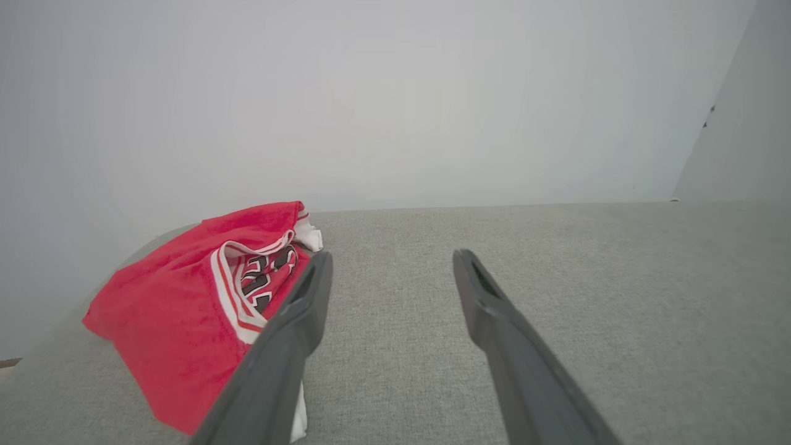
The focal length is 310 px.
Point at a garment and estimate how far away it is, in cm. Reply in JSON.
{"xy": [182, 309], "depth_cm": 20.6}
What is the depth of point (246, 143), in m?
0.56
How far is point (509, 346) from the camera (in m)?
0.07
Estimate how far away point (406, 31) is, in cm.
49.0
